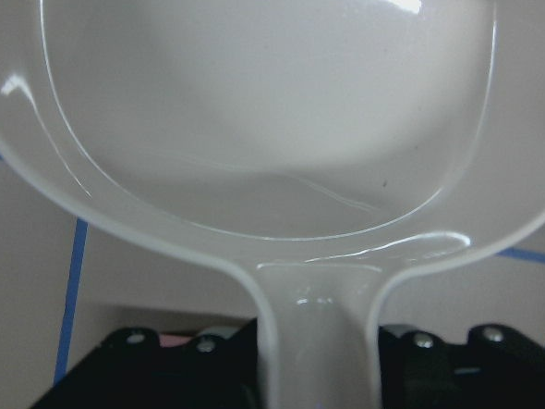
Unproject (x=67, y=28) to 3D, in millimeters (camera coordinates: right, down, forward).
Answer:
(-86, -74, 180)

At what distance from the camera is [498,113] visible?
0.655 ft

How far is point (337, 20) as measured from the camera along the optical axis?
19.7 centimetres

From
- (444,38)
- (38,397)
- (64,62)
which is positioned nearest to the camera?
(64,62)

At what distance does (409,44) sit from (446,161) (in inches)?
2.28

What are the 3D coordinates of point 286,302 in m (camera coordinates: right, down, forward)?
(0.004, 0.027, 0.118)

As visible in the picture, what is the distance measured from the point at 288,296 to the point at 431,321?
15.00 inches

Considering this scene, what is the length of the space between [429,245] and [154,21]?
14.9 cm

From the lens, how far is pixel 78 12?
18.2 centimetres

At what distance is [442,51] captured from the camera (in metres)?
0.204

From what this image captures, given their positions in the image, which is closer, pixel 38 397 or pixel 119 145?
pixel 119 145

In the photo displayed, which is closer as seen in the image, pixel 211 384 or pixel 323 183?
pixel 211 384

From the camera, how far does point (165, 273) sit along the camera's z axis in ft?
1.356

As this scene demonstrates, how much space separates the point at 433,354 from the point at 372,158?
12.2cm

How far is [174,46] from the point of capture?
0.192 meters

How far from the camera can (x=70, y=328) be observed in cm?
41.6

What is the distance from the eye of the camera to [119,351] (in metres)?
0.097

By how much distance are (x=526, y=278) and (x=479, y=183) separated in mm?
318

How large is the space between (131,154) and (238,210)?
2.06 inches

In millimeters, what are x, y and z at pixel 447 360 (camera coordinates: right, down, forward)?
(39, 35, 97)

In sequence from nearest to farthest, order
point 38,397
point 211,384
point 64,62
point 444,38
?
point 211,384
point 64,62
point 444,38
point 38,397

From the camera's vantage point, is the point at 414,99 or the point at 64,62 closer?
the point at 64,62

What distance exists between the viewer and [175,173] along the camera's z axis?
19.2 cm
